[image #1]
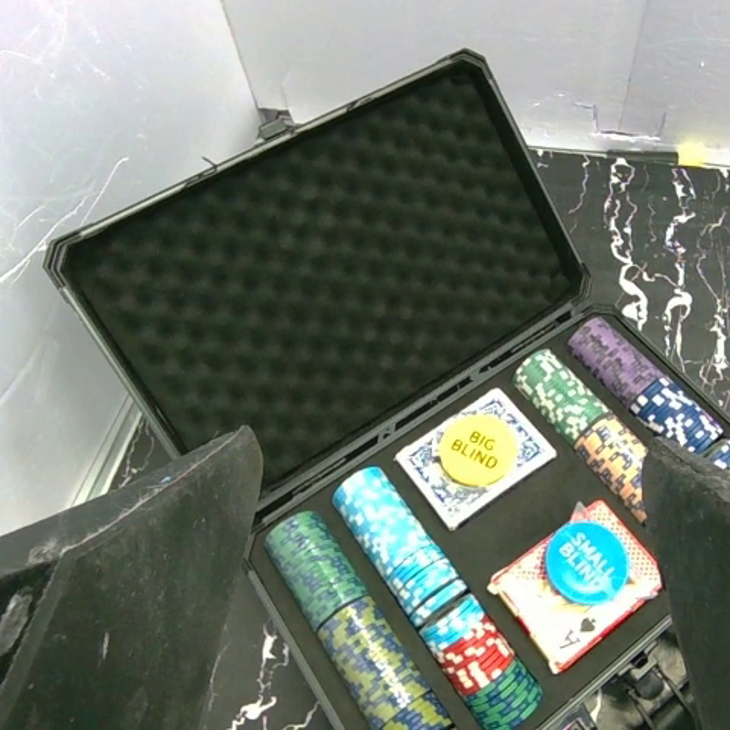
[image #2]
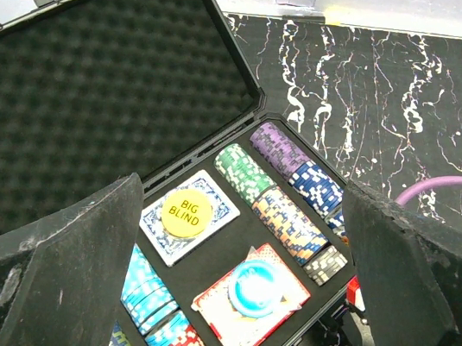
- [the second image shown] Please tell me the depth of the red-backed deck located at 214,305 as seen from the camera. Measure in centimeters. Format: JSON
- {"answer_cm": 34.3}
